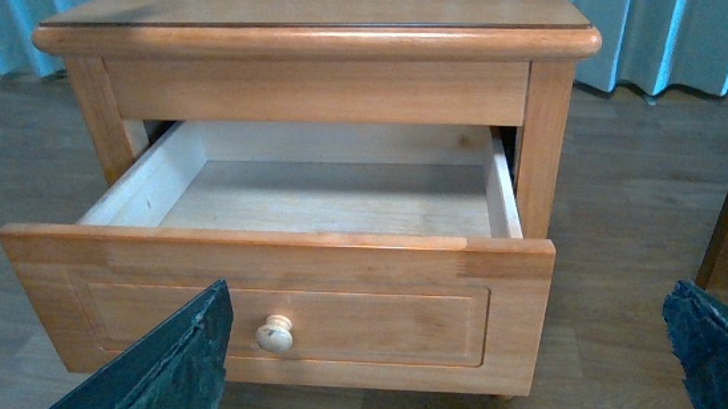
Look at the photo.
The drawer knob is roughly 2.3cm across.
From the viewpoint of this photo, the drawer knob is 35.7cm away.
